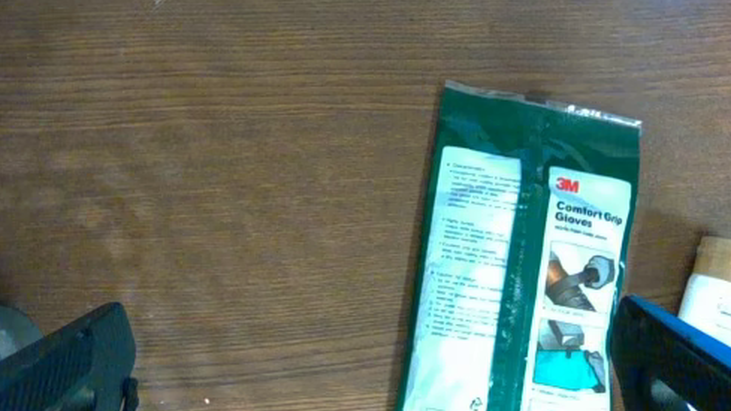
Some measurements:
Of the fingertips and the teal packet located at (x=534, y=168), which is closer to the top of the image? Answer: the teal packet located at (x=534, y=168)
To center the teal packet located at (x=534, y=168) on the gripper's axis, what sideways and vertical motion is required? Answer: 0.104 m right; 0.074 m down
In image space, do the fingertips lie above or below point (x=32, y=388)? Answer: above
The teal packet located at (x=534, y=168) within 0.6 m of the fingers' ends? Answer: yes
